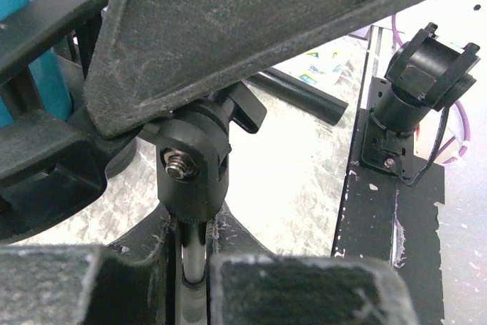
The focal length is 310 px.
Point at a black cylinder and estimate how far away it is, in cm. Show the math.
Pixel: (290, 89)
Endpoints: (291, 103), (301, 82)
Apparent size = √((301 − 291)² + (103 − 82)²) = 23 px
Actual size ≈ 3.6 cm
Distance from the camera = focal length × actual size / apparent size = 310 × 3.6 / 23 = 48.5 cm
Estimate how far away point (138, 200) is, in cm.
36.9
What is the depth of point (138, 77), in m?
0.071
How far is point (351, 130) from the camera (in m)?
0.461
